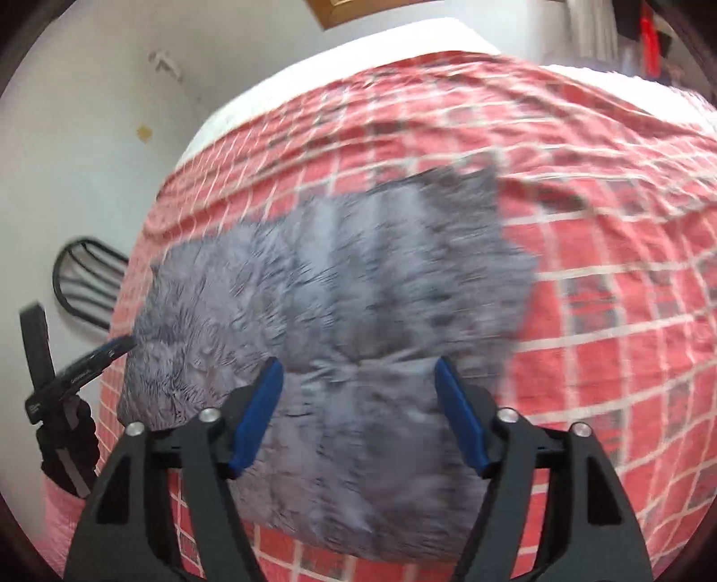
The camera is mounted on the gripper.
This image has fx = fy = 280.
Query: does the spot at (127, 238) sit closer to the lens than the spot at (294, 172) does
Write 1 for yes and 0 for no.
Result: 0
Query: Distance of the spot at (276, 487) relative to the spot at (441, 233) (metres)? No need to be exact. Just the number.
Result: 0.22
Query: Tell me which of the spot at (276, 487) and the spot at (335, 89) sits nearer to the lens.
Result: spot at (276, 487)
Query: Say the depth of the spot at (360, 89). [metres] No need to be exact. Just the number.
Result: 0.36
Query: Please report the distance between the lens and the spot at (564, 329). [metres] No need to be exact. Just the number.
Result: 0.15
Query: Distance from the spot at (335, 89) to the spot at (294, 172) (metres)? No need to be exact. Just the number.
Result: 0.22
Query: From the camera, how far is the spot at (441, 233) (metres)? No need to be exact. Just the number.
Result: 0.19
